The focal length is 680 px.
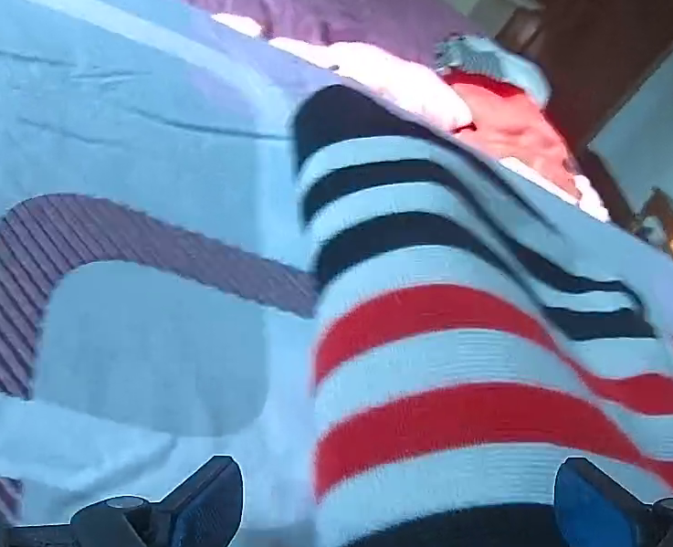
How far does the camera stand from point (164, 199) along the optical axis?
0.759ft

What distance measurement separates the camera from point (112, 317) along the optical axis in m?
0.185

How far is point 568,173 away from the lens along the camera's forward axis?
1305 mm

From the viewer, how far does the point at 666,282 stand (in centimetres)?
44.8

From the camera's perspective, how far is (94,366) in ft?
0.562

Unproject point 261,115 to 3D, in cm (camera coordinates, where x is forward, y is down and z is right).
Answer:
(30.3, -7.1, -3.4)

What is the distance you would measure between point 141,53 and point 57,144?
0.090 meters

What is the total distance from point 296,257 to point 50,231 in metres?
0.093

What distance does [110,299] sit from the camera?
0.189 meters

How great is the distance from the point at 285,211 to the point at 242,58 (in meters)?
0.114

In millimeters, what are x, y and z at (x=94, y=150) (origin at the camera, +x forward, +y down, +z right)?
(226, -43, -84)

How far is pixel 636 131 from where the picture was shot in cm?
336.9

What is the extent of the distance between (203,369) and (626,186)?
353.1cm

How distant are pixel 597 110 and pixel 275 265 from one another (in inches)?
142.46

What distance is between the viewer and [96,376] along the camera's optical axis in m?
0.169

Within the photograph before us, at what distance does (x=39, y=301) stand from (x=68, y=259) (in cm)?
1.9

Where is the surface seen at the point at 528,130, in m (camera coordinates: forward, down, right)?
(1.310, -0.289, 0.377)

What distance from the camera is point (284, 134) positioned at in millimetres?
303
